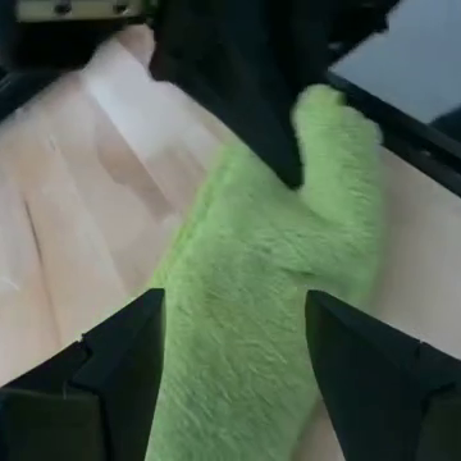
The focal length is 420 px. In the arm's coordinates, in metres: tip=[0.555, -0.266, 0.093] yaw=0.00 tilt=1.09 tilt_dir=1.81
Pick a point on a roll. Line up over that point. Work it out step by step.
Roll: pixel (260, 282)
Where the gripper would land: (274, 357)
Error right in the image ~ 0.000 m
Error up in the image ~ 0.023 m
Image right, in the arm's axes = (cos(yaw), sin(yaw)) = (cos(0.00), sin(0.00)) = (1.000, 0.000)
Image up, in the arm's axes = (-sin(yaw), cos(yaw)) = (0.000, 1.000)
Move = error right * image right + error up * image up = 0.000 * (1.000, 0.000) + 0.023 * (0.000, 1.000) = (0.000, 0.023) m
New position = tip + move = (0.555, -0.266) + (0.000, 0.023) = (0.555, -0.243) m
Length of the move = sqrt(0.000**2 + 0.023**2) = 0.023 m
Lined up to begin with (within 0.02 m)? 0.023 >= 0.02, so no
